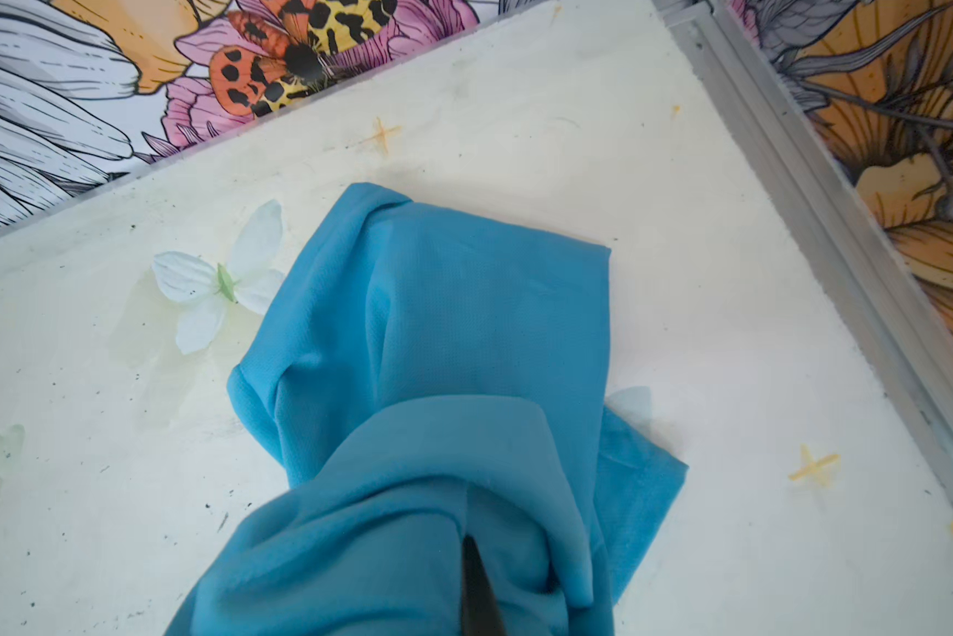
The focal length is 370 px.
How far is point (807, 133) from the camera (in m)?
0.259
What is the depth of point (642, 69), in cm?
23.8
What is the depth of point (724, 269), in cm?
20.2
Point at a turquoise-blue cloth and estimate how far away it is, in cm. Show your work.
Pixel: (417, 383)
Opposite edges: (236, 411), (659, 523)
Size in the image = √((659 − 236)² + (523 − 411)²) = 438 px
Real size ≈ 21.3 cm
Depth = focal length × real size / size in the image = 370 × 21.3 / 438 = 18.0 cm
